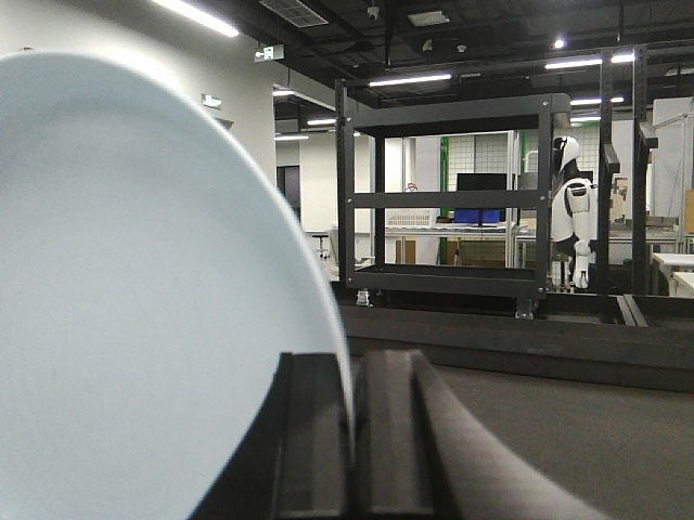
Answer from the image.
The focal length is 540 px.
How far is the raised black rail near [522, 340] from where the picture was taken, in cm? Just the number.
99.7
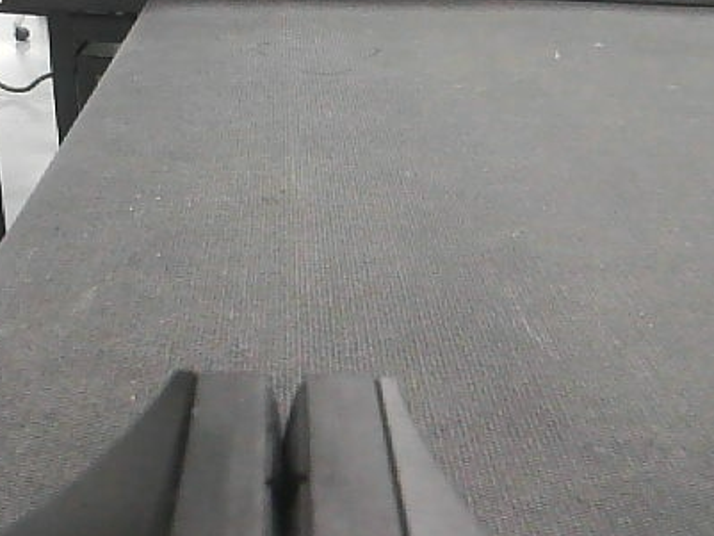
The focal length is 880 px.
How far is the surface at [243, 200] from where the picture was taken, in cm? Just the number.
48.8
